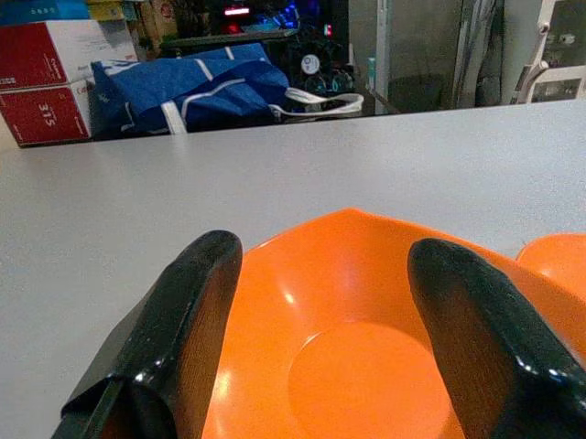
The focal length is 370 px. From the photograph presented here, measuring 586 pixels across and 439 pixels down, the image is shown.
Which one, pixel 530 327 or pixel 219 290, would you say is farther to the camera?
pixel 219 290

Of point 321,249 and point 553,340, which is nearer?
point 553,340

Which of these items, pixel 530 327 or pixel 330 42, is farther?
pixel 330 42

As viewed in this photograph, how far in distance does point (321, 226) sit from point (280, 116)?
51.0 centimetres

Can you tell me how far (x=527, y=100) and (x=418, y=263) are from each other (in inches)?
38.61

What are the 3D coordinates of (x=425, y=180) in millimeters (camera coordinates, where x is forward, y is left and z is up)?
(420, -148, 45)

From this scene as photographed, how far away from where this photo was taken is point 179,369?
0.197 ft

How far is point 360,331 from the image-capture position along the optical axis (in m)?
0.228

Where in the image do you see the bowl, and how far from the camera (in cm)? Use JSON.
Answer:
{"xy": [366, 366], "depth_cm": 20.7}

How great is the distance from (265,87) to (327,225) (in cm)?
54.2

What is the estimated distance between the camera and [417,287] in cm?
10.0

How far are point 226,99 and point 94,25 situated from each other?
0.351 m

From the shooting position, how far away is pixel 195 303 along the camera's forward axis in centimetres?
6.8

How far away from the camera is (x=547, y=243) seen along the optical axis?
0.892ft

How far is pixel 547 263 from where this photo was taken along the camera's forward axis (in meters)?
0.259

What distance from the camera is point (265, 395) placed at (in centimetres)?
18.8

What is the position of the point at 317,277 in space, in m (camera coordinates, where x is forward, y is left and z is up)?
(0.244, -0.015, -0.037)

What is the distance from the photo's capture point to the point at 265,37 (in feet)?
3.024
